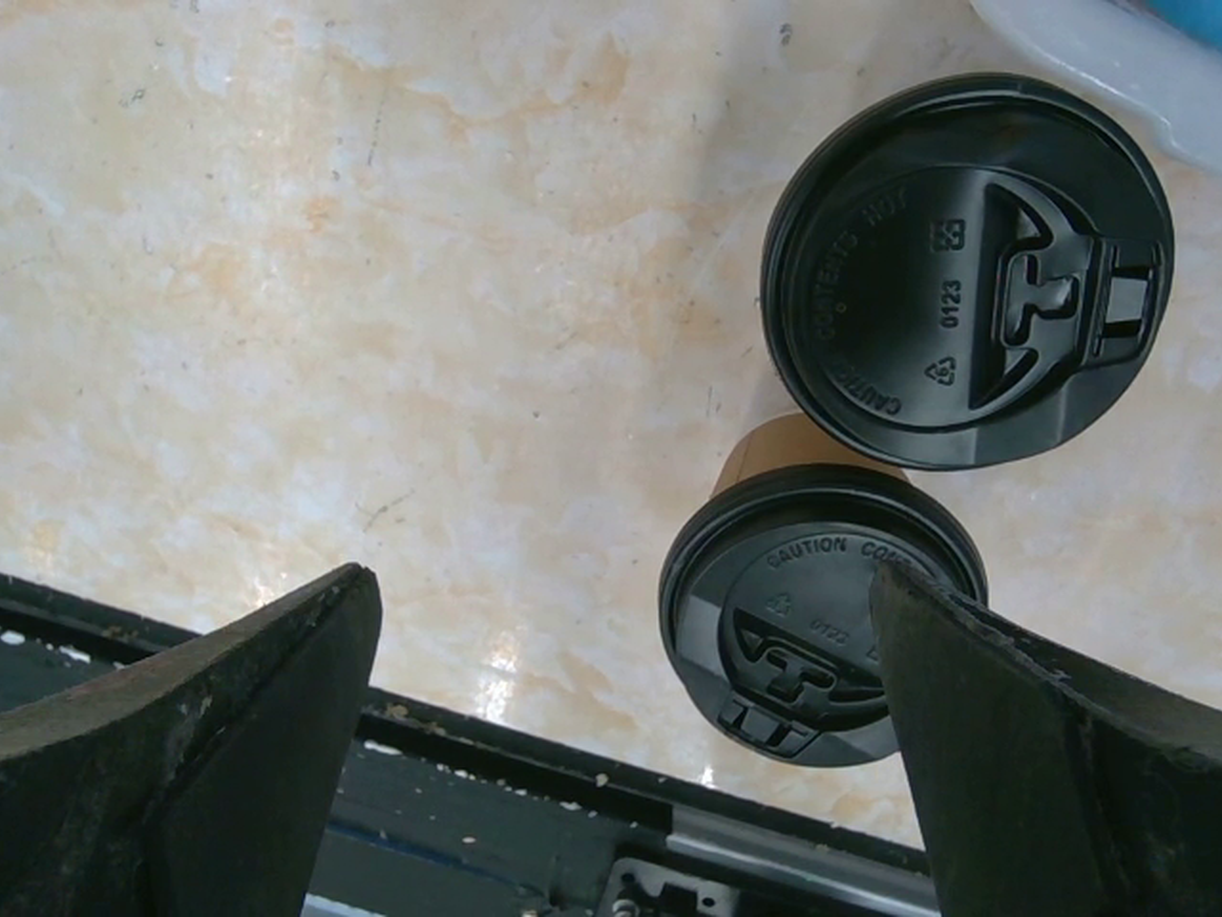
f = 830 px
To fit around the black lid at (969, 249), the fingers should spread 8.4 cm.
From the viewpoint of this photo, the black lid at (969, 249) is 17.5 cm away.
